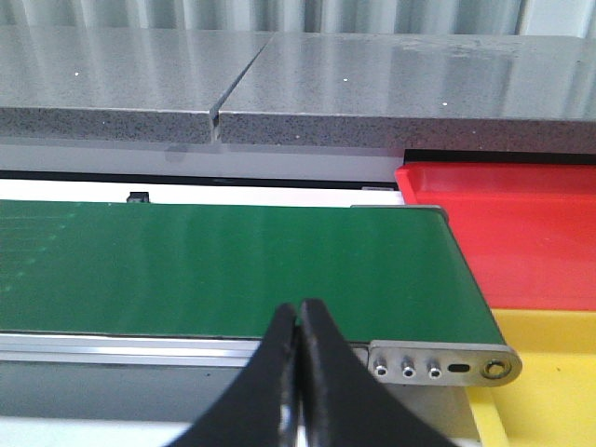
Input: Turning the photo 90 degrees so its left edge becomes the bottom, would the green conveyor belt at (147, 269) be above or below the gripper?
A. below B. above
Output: A
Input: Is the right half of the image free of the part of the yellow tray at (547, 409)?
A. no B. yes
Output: A
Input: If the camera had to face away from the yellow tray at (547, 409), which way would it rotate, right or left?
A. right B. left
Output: B
